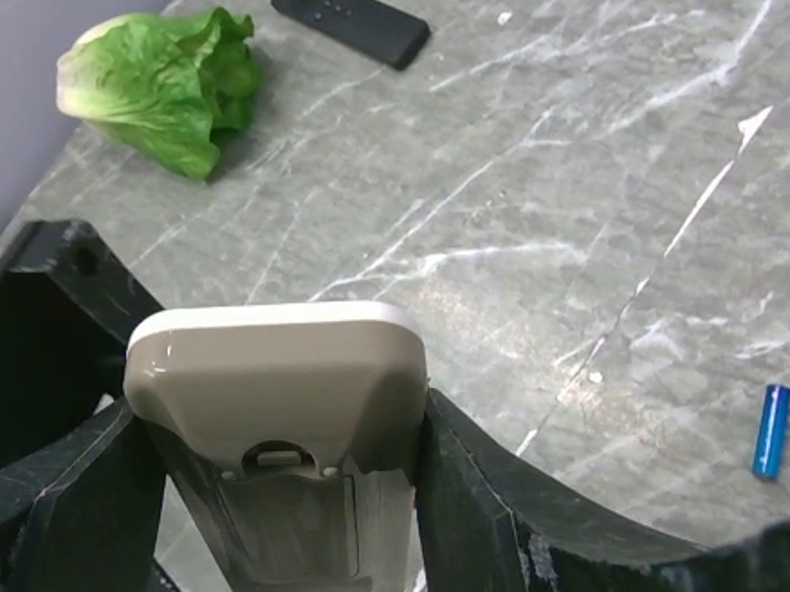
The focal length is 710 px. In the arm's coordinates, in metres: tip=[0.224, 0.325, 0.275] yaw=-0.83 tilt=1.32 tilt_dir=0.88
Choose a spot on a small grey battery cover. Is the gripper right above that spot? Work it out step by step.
Small grey battery cover: at (284, 410)
Spot straight below the gripper: (288, 399)
Gap right in the picture ~ 0.014 m
Gap up in the picture ~ -0.010 m
Picture right, in the arm's axes = (cos(yaw), sin(yaw)) = (cos(-0.83), sin(-0.83)) = (0.675, -0.738)
Picture up, in the arm's axes = (-sin(yaw), cos(yaw)) = (0.738, 0.675)
Move = gap right * picture right + gap up * picture up = 0.014 * (0.675, -0.738) + (-0.010) * (0.738, 0.675) = (0.002, -0.017) m
New position = tip + move = (0.224, 0.325) + (0.002, -0.017) = (0.226, 0.308) m
Length of the move = sqrt(0.002**2 + (-0.017)**2) = 0.017 m
Lined up (within 0.02 m)? 0.017 < 0.02, so yes
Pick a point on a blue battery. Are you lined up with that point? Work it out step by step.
Blue battery: at (776, 405)
Spot straight below the gripper: (288, 399)
Gap right in the picture ~ 0.108 m
Gap up in the picture ~ 0.049 m
Picture right, in the arm's axes = (cos(yaw), sin(yaw)) = (cos(-0.83), sin(-0.83)) = (0.675, -0.738)
Picture up, in the arm's axes = (-sin(yaw), cos(yaw)) = (0.738, 0.675)
Move = gap right * picture right + gap up * picture up = 0.108 * (0.675, -0.738) + 0.049 * (0.738, 0.675) = (0.109, -0.047) m
New position = tip + move = (0.224, 0.325) + (0.109, -0.047) = (0.333, 0.278) m
Length of the move = sqrt(0.109**2 + (-0.047)**2) = 0.119 m
Lined up (within 0.02 m)? 0.119 >= 0.02, so no
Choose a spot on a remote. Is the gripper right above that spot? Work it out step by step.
Remote: at (386, 35)
Spot straight below the gripper: (288, 399)
Gap right in the picture ~ -0.072 m, ignoring height (the point only appears right of the landing spot because of the viewpoint)
Gap up in the picture ~ 0.344 m
Picture right, in the arm's axes = (cos(yaw), sin(yaw)) = (cos(-0.83), sin(-0.83)) = (0.675, -0.738)
Picture up, in the arm's axes = (-sin(yaw), cos(yaw)) = (0.738, 0.675)
Move = gap right * picture right + gap up * picture up = -0.072 * (0.675, -0.738) + 0.344 * (0.738, 0.675) = (0.205, 0.285) m
New position = tip + move = (0.224, 0.325) + (0.205, 0.285) = (0.429, 0.610) m
Length of the move = sqrt(0.205**2 + 0.285**2) = 0.351 m
Lined up (within 0.02 m)? 0.351 >= 0.02, so no
